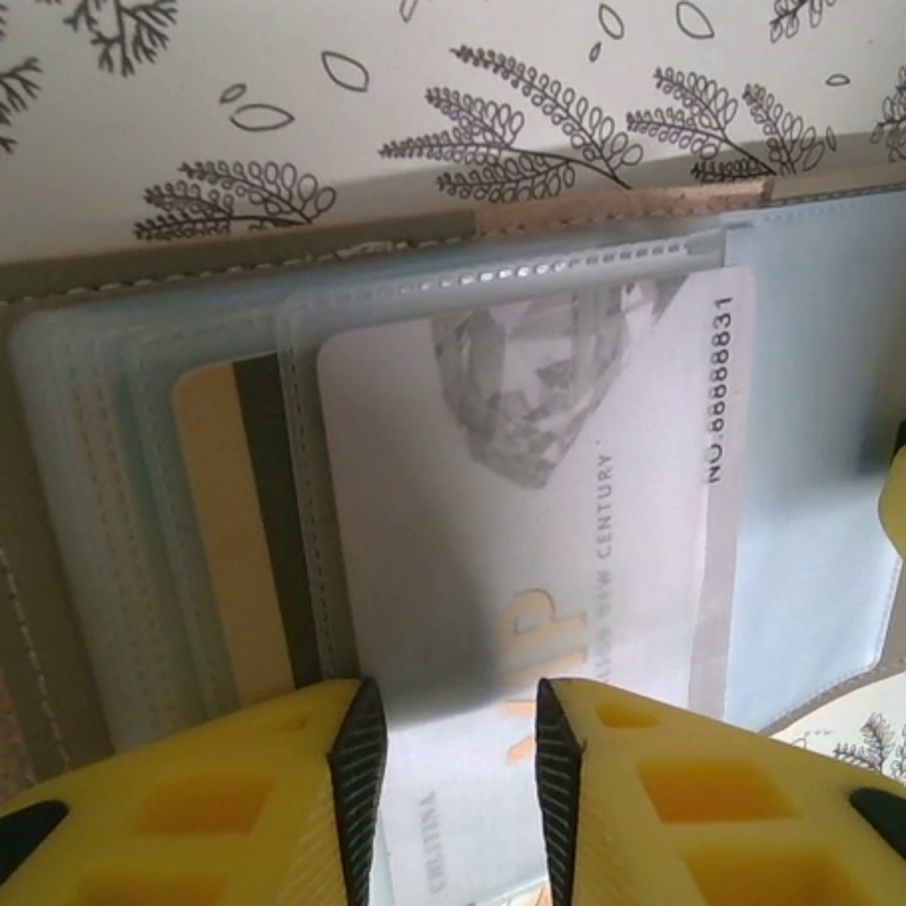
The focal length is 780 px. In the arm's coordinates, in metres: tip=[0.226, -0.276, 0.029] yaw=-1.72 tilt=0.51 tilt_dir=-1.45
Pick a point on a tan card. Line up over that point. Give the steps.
Tan card: pixel (228, 527)
Where the gripper would land: (439, 692)
Gap right in the picture ≈ -0.023 m
Gap up in the picture ≈ 0.028 m
Picture right, in the arm's axes = (cos(yaw), sin(yaw)) = (cos(-1.72), sin(-1.72)) = (-0.149, -0.989)
Picture up, in the arm's axes = (-sin(yaw), cos(yaw)) = (0.989, -0.149)
Move = gap right * picture right + gap up * picture up = -0.023 * (-0.149, -0.989) + 0.028 * (0.989, -0.149) = (0.031, 0.019) m
New position = tip + move = (0.226, -0.276) + (0.031, 0.019) = (0.257, -0.257) m
Distance to move = sqrt(0.031^2 + 0.019^2) = 0.036 m
Already lined up (within 0.02 m)? 0.036 >= 0.02, so no
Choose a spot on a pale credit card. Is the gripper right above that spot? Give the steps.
Pale credit card: pixel (553, 485)
Where the gripper would land: (439, 692)
Gap right in the picture ≈ 0.015 m
Gap up in the picture ≈ 0.026 m
Picture right, in the arm's axes = (cos(yaw), sin(yaw)) = (cos(-1.72), sin(-1.72)) = (-0.149, -0.989)
Picture up, in the arm's axes = (-sin(yaw), cos(yaw)) = (0.989, -0.149)
Move = gap right * picture right + gap up * picture up = 0.015 * (-0.149, -0.989) + 0.026 * (0.989, -0.149) = (0.023, -0.019) m
New position = tip + move = (0.226, -0.276) + (0.023, -0.019) = (0.249, -0.295) m
Distance to move = sqrt(0.023^2 + (-0.019)^2) = 0.030 m
Lined up (within 0.02 m)? 0.030 >= 0.02, so no
